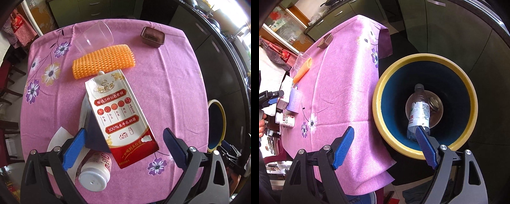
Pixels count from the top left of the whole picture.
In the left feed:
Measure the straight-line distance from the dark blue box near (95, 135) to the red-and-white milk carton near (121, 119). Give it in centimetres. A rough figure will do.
~5 cm

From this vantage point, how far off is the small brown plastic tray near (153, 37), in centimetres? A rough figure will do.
I'd say 23 cm.

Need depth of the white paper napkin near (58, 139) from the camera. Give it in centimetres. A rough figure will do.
Roughly 16 cm from the viewpoint.

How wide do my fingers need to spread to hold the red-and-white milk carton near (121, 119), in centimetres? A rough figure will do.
The red-and-white milk carton near (121, 119): about 5 cm.

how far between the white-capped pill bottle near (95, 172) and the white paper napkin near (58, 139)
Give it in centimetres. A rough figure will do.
It's about 12 cm.

